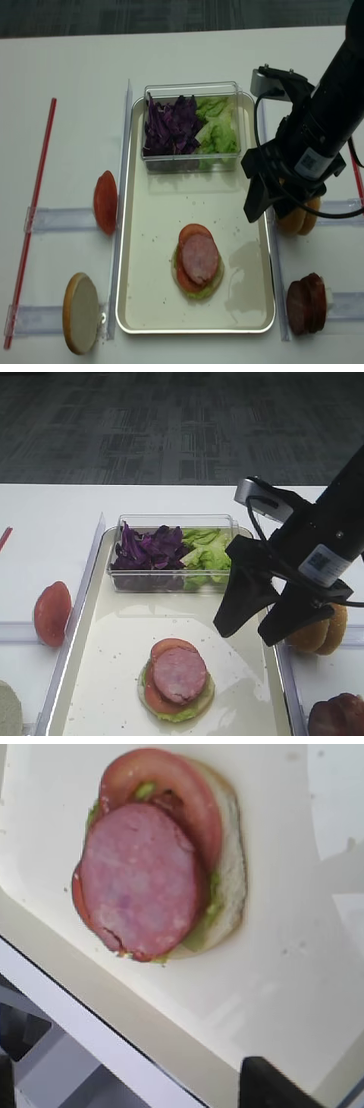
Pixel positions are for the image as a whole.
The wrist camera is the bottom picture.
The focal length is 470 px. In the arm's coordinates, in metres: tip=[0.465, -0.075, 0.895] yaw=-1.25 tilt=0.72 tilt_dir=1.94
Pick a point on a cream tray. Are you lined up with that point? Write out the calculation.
Cream tray: at (279, 977)
Spot straight below the gripper: (305, 959)
Offset right in the picture ≈ -0.010 m
Offset up in the picture ≈ -0.011 m
Picture right, in the arm's axes = (cos(yaw), sin(yaw)) = (cos(-1.25), sin(-1.25)) = (0.315, -0.949)
Picture up, in the arm's axes = (-sin(yaw), cos(yaw)) = (0.949, 0.315)
Move = offset right × picture right + offset up × picture up = -0.010 × (0.315, -0.949) + (-0.011) × (0.949, 0.315) = (-0.014, 0.006) m
Target = tip + move = (0.465, -0.075) + (-0.014, 0.006) = (0.451, -0.069) m
Length of the move = √((-0.014)² + 0.006²) = 0.015 m
Lined up (within 0.02 m)? 0.015 < 0.02, so yes
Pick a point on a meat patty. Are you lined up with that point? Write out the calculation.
Meat patty: at (141, 876)
Spot straight below the gripper: (305, 959)
Offset right in the picture ≈ -0.057 m
Offset up in the picture ≈ 0.033 m
Picture right, in the arm's axes = (cos(yaw), sin(yaw)) = (cos(-1.25), sin(-1.25)) = (0.315, -0.949)
Picture up, in the arm's axes = (-sin(yaw), cos(yaw)) = (0.949, 0.315)
Move = offset right × picture right + offset up × picture up = -0.057 × (0.315, -0.949) + 0.033 × (0.949, 0.315) = (0.013, 0.064) m
Target = tip + move = (0.465, -0.075) + (0.013, 0.064) = (0.478, -0.011) m
Length of the move = √(0.013² + 0.064²) = 0.065 m
Lined up (within 0.02 m)? 0.065 ≥ 0.02, so no
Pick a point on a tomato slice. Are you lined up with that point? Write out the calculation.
Tomato slice: at (153, 773)
Spot straight below the gripper: (305, 959)
Offset right in the picture ≈ -0.061 m
Offset up in the picture ≈ 0.072 m
Picture right, in the arm's axes = (cos(yaw), sin(yaw)) = (cos(-1.25), sin(-1.25)) = (0.315, -0.949)
Picture up, in the arm's axes = (-sin(yaw), cos(yaw)) = (0.949, 0.315)
Move = offset right × picture right + offset up × picture up = -0.061 × (0.315, -0.949) + 0.072 × (0.949, 0.315) = (0.049, 0.081) m
Target = tip + move = (0.465, -0.075) + (0.049, 0.081) = (0.514, 0.006) m
Length of the move = √(0.049² + 0.081²) = 0.095 m
Lined up (within 0.02 m)? 0.095 ≥ 0.02, so no
